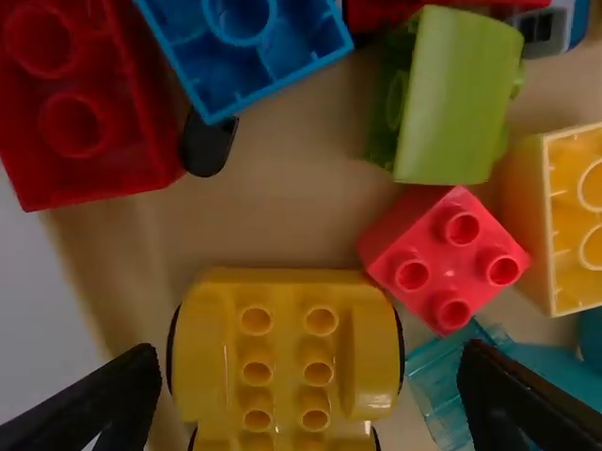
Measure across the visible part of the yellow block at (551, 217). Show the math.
Physical size: about 4.8 cm
Endpoints: (551, 132), (551, 316)
Apparent size = 316 - 132 = 184 px
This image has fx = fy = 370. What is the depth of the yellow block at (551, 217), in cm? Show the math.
Depth = focal length * physical size / apparent size = 370 * 4.8 / 184 = 9.7 cm
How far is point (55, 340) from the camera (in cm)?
11.8
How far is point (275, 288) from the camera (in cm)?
9.3
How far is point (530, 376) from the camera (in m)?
0.071
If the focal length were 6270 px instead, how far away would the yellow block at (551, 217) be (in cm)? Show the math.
Depth = focal length * physical size / apparent size = 6270 * 4.8 / 184 = 163.6 cm
